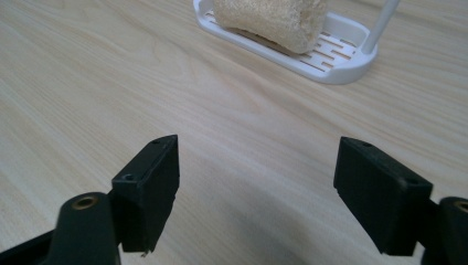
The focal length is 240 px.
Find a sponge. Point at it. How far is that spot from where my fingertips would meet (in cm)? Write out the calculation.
Where the fingertips would meet: at (252, 146), depth ≈ 11.2 cm
Sponge: at (286, 20), depth ≈ 16.0 cm
Forward = object depth − fingertip depth = 16.0 − 11.2 = 4.8 cm
Right of the fingertips ≈ 2.7 cm
Down from the fingertips ≈ -8.2 cm
Total distance = √(forward² + right² + down²) = √(4.8² + 2.7² + (-8.2)²) = 9.9 cm
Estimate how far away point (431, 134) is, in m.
0.157
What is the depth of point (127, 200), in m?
0.065
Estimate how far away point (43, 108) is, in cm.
17.9
